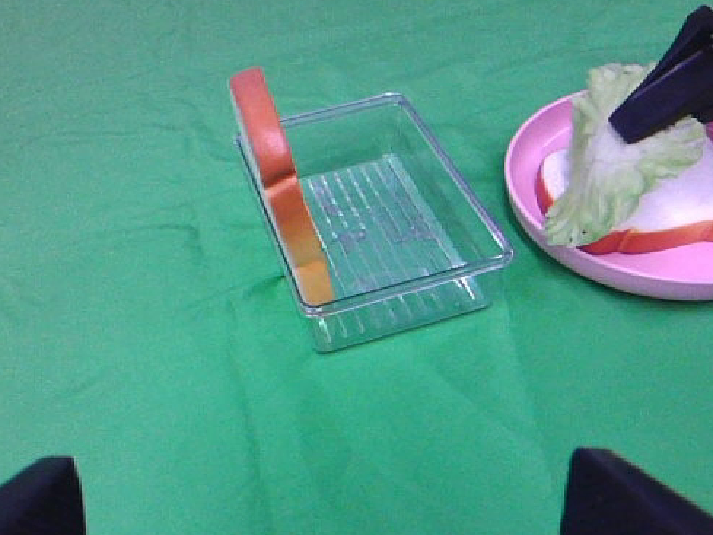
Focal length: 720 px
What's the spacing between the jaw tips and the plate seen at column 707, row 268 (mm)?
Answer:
431 millimetres
